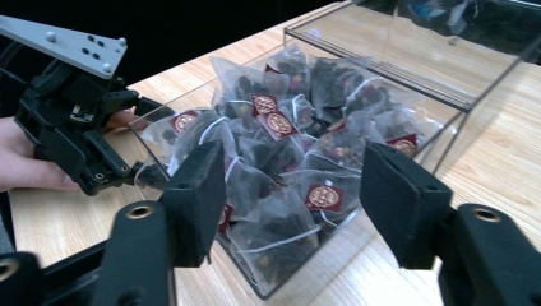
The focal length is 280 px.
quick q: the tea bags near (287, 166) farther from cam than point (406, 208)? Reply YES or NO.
YES

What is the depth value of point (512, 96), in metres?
approx. 0.326 m

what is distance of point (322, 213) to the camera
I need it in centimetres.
approx. 14.2 cm

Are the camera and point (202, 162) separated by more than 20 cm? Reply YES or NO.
NO

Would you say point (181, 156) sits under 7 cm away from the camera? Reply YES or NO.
NO

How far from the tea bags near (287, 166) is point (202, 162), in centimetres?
approx. 8.8 cm

